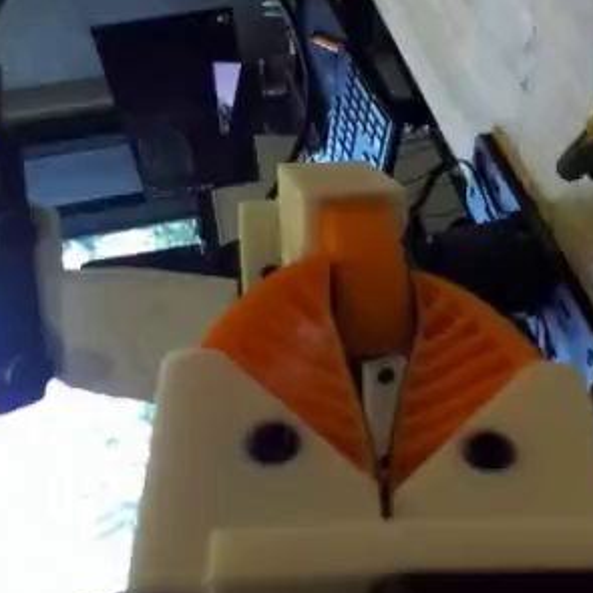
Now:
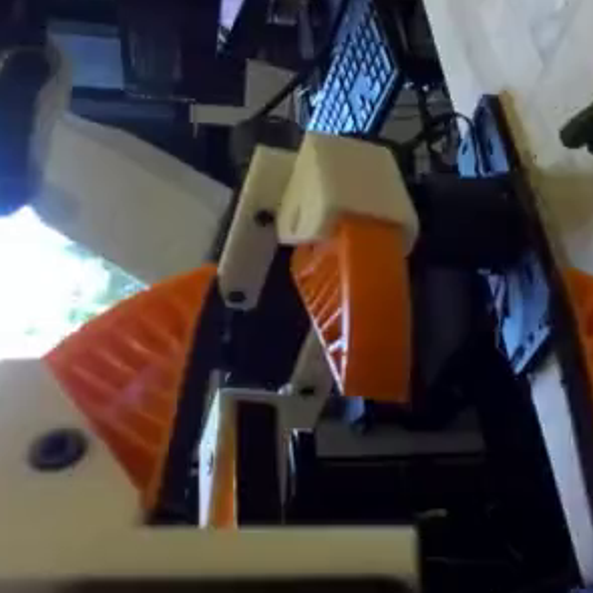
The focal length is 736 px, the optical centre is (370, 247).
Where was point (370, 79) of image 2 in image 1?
[369, 136]
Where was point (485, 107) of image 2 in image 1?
[482, 147]
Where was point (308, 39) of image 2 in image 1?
[301, 105]
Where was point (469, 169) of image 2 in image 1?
[481, 213]
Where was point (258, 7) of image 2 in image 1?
[251, 83]
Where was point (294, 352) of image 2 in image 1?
hidden
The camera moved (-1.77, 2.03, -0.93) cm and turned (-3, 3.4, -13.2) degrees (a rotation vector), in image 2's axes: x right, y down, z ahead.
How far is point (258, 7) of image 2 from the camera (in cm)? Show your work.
Same point in image 1: (251, 83)
Lens distortion: small
With the camera's turn undone = (251, 83) rotated by (3, -3.4, 13.2) degrees = (250, 12)
Disparity in x = 250 - 258 = -8 px, too small to triangulate
Estimated depth: about 182.6 cm
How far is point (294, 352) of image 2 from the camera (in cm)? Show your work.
Same point in image 1: hidden, so can't triangulate
Estimated depth: about 31.6 cm
